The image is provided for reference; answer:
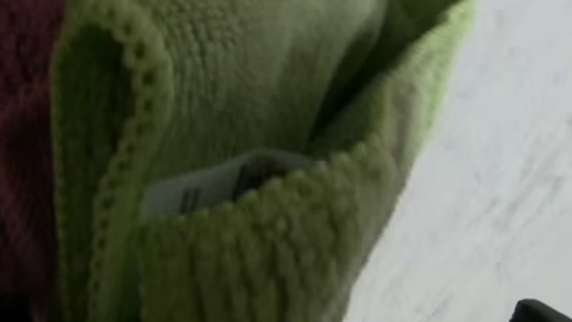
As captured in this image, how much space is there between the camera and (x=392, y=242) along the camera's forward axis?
14.30 inches

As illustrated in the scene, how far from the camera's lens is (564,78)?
0.883 feet

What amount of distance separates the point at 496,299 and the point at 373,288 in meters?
0.085

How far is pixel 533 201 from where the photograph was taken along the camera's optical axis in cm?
31.4

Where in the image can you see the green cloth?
(229, 127)

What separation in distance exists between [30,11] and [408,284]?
13.37 inches

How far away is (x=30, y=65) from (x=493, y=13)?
0.765 ft

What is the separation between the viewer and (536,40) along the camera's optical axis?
262mm

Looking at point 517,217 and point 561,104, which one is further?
point 517,217

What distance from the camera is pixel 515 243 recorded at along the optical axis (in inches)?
13.17

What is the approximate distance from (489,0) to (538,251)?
0.168 metres

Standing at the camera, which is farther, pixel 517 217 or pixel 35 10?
pixel 517 217

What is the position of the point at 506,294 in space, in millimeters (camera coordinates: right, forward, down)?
(151, 359, 91)

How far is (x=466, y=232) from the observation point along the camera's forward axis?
0.341m

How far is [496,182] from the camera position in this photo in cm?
31.4

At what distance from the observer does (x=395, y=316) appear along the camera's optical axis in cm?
39.9

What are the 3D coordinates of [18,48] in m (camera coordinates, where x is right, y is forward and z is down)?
(-0.049, 0.090, -0.021)

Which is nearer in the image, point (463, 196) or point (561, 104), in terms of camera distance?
point (561, 104)
